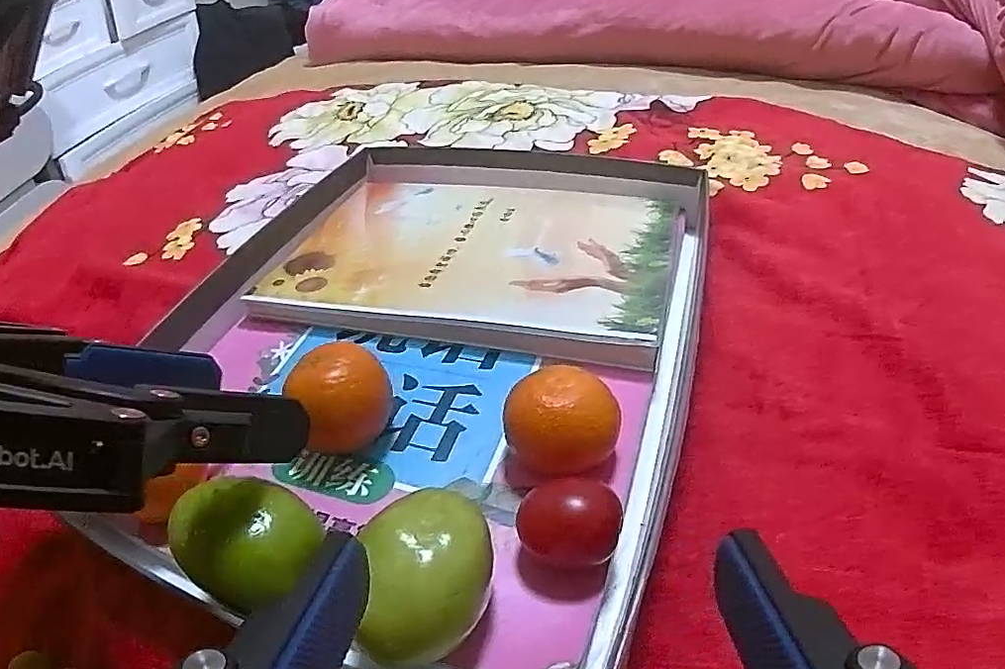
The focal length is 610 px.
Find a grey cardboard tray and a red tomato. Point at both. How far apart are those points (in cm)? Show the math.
Grey cardboard tray: pixel (197, 324), depth ≈ 26.0 cm
Red tomato: pixel (571, 520), depth ≈ 16.8 cm
Offset in the image plane ≈ 18.9 cm
Depth offset = 26.0 - 16.8 = 9.2 cm
Distance = sqrt(offset in the image plane^2 + depth offset^2) = sqrt(18.9^2 + 9.2^2) = 21.0 cm
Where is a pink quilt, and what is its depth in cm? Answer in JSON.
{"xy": [445, 6], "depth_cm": 67.3}
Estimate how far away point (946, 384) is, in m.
0.217
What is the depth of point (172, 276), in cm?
31.0
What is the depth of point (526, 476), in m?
0.208
